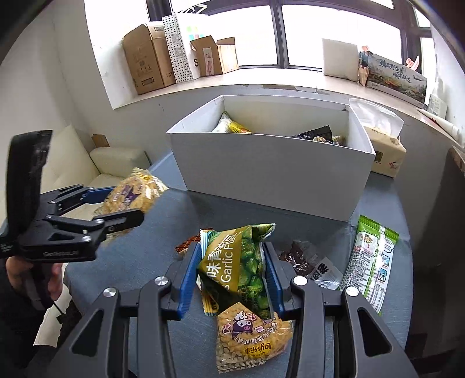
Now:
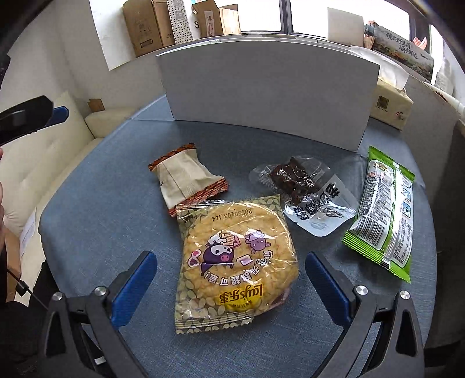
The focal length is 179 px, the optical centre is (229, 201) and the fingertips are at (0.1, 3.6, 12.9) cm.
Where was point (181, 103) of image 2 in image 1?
[193, 178]
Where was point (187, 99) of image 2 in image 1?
[199, 176]
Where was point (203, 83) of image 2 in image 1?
[214, 165]
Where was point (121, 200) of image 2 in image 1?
[151, 272]
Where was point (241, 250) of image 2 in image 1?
[257, 323]
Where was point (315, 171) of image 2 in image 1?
[310, 256]
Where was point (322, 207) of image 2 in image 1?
[313, 282]
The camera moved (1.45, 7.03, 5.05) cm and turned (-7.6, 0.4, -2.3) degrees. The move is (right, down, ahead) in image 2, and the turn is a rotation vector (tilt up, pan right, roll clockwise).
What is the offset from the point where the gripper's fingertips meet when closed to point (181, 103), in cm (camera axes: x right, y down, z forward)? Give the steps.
Same point in image 1: (193, 178)
Lens distortion: too large to triangulate
Estimated depth ≈ 23.9 cm
Right of the camera ≈ -7.4 cm
Down from the camera ≈ -15.1 cm
Offset = (right, down, depth) - fingertips = (-7.4, -15.1, 23.9) - (0.1, 3.6, 12.9) = (-7.5, -18.7, 11.0) cm
Would the fingertips close on that exact spot? no
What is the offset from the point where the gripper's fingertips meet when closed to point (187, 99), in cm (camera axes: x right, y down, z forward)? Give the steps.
Same point in image 1: (199, 176)
Lens distortion: too large to triangulate
Estimated depth ≈ 23.0 cm
Right of the camera ≈ -6.3 cm
Down from the camera ≈ -15.1 cm
Offset = (right, down, depth) - fingertips = (-6.3, -15.1, 23.0) - (0.1, 3.6, 12.9) = (-6.4, -18.7, 10.1) cm
Would the fingertips close on that exact spot? no
